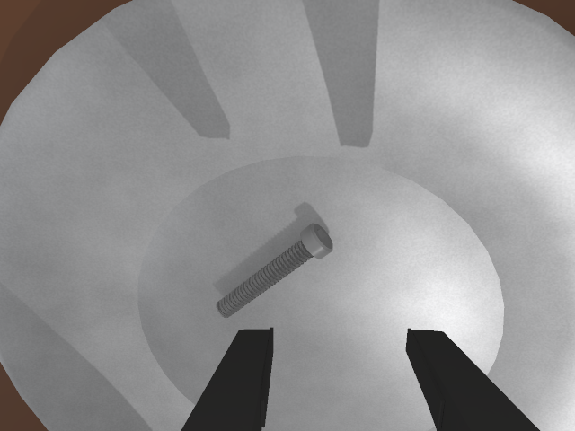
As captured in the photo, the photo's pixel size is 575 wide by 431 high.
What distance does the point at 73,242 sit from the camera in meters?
0.158

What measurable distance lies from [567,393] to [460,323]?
0.049 metres

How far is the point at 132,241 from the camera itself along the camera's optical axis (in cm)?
16.1

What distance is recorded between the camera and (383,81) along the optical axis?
0.384 feet

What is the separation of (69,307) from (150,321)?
3.3 cm

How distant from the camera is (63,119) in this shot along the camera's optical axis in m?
0.130

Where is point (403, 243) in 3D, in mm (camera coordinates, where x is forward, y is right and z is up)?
(147, 43, -11)

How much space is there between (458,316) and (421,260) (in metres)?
0.030

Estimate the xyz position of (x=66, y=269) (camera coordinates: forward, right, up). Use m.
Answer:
(0.163, -0.087, -0.022)

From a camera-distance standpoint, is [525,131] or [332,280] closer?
[525,131]

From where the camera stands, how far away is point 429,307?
157mm

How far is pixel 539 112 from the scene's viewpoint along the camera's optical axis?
0.111 meters

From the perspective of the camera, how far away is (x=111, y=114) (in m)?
0.130

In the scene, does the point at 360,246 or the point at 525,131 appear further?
the point at 360,246

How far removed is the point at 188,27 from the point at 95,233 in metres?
0.087

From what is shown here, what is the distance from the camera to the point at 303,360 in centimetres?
17.7
